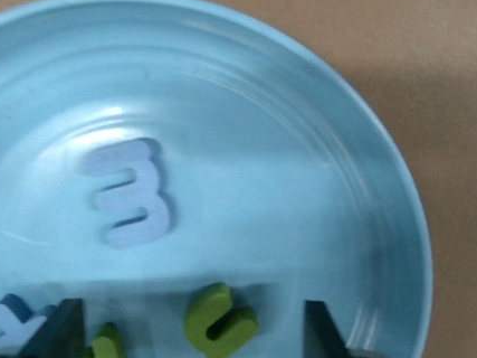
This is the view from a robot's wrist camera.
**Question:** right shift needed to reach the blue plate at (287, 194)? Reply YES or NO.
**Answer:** YES.

